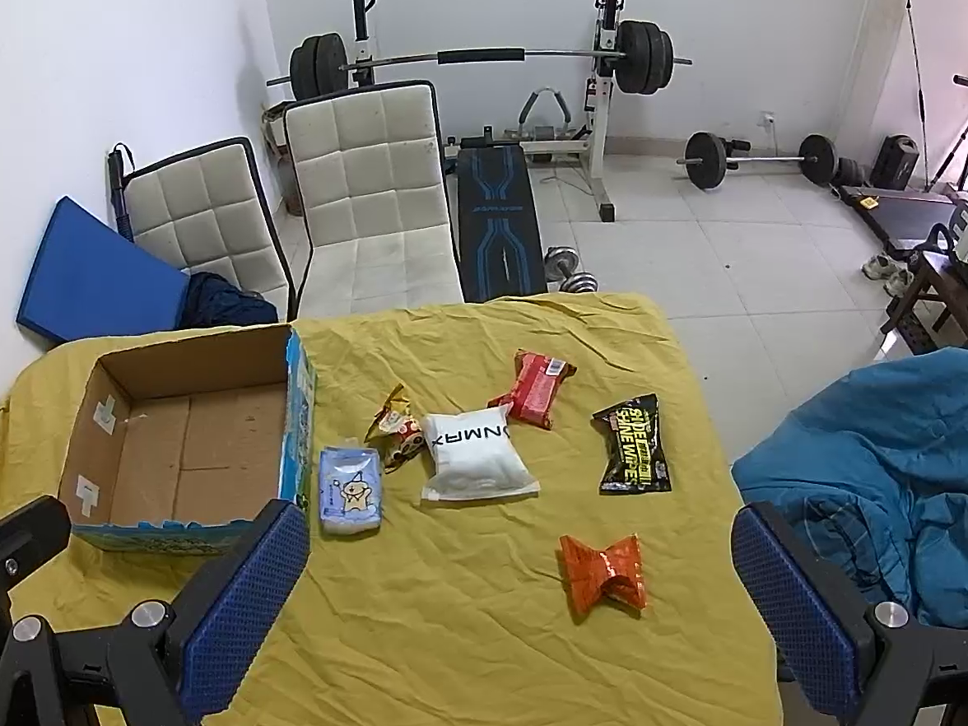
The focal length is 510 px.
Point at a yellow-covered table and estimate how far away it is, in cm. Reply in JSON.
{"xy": [490, 639], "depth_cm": 46.8}
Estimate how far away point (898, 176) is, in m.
2.360
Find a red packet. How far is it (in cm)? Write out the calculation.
Pixel: (541, 389)
Edge pixels: (518, 421), (547, 355)
Size in pixels = sqrt((547 - 518)^2 + (421 - 355)^2) = 72 px
Actual size: about 9.5 cm
Distance from the camera = focal length * actual size / size in pixels = 510 * 9.5 / 72 = 67.3 cm
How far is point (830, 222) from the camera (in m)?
2.220
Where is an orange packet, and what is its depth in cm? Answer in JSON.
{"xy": [606, 574], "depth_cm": 47.0}
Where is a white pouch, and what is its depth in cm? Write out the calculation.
Pixel: (474, 453)
Edge pixels: (472, 412), (481, 499)
Size in pixels = sqrt((481 - 472)^2 + (499 - 412)^2) = 87 px
Actual size: about 10.2 cm
Distance from the camera = focal length * actual size / size in pixels = 510 * 10.2 / 87 = 59.8 cm
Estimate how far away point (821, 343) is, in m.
1.710
